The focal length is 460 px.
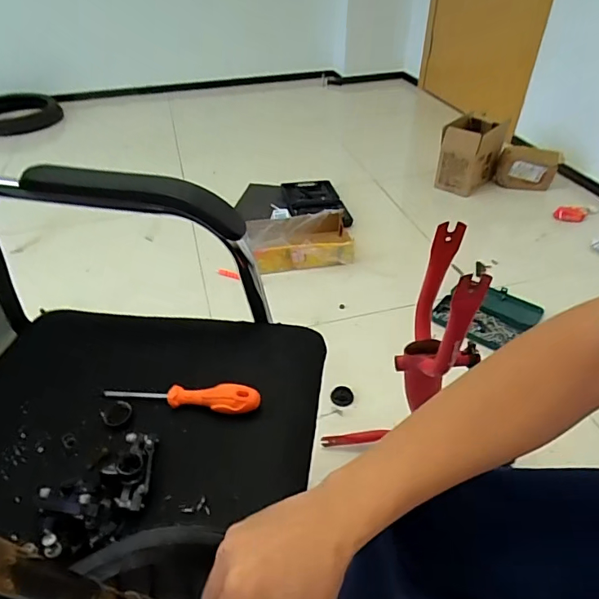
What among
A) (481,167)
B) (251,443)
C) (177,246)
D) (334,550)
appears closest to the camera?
(334,550)

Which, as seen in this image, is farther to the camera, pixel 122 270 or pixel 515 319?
pixel 122 270

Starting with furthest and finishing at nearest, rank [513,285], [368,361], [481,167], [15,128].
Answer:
[15,128] > [481,167] > [513,285] > [368,361]

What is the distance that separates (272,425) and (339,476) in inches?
7.07

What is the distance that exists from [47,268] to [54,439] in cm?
127.3

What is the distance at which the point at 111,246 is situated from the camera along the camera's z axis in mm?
1577

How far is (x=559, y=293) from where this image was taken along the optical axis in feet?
4.561

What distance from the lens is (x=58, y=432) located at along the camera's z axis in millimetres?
514

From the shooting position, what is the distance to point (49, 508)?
16.69 inches

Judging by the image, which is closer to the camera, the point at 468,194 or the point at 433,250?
the point at 433,250

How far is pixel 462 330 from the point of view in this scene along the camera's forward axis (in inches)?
22.58

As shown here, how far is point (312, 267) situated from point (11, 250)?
39.16 inches

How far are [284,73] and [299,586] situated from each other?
2646 mm

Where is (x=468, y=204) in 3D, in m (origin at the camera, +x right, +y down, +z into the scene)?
(0.637, -0.360, 1.735)

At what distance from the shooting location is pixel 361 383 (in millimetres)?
1221

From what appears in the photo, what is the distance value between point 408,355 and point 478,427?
15.25 inches

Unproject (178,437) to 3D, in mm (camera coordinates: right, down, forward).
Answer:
(-133, 151, 505)

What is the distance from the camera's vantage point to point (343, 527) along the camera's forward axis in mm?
313

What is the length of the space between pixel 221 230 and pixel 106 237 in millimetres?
1148

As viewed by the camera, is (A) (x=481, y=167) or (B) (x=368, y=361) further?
(A) (x=481, y=167)

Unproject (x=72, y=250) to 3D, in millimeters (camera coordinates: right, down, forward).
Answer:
(-776, -169, 1567)

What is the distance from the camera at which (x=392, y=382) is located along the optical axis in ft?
4.006

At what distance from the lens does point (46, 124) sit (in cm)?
229.9
